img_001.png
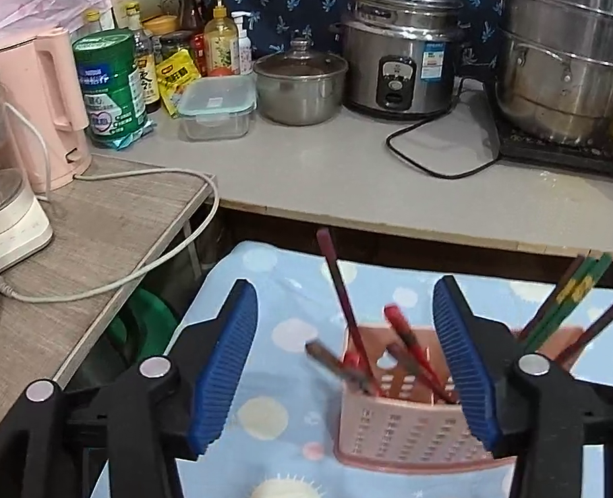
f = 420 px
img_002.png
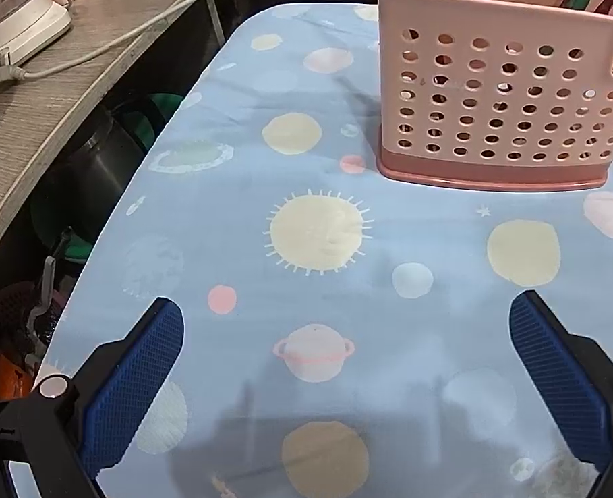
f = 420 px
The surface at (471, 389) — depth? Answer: 21.0 centimetres
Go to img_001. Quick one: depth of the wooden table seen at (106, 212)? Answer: 53.4 centimetres
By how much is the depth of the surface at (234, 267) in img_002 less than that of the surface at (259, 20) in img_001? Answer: 75.0 centimetres
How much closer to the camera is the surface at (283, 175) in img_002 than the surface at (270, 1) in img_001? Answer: 67.1 centimetres
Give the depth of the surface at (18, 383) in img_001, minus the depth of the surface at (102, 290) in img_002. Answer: 5.2 centimetres
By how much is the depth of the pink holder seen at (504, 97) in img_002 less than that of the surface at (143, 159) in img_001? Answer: 48.7 centimetres
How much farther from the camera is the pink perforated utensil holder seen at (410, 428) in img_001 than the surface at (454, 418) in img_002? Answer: 6.5 centimetres
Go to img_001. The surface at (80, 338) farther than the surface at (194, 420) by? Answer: 30.6 centimetres
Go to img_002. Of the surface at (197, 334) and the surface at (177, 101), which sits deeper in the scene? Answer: The surface at (177, 101)
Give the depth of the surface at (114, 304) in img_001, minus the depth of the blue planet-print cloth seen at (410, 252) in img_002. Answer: 16.5 centimetres
